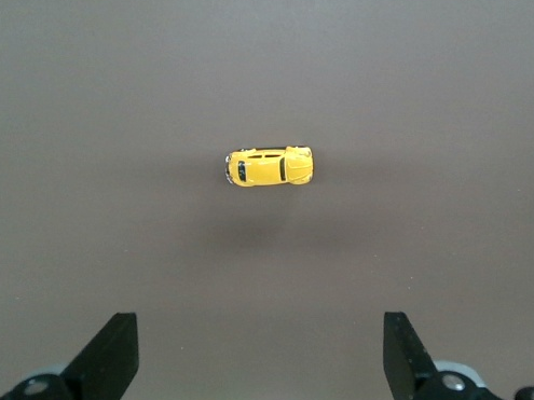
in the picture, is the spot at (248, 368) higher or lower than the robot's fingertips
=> lower
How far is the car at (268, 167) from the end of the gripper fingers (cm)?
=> approx. 34.7 cm
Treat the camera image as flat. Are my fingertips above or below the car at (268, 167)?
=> below
